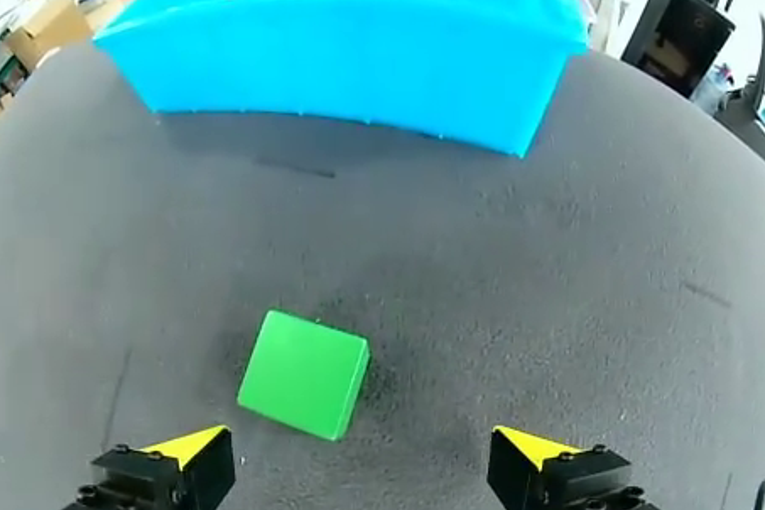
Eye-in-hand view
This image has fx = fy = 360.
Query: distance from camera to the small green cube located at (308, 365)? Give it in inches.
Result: approximately 3.6 in
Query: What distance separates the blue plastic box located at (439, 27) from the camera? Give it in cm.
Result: approximately 9.1 cm
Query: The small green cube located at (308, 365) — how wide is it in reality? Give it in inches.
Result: approximately 1.2 in
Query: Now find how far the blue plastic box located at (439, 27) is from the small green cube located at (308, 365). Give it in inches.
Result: approximately 4.6 in
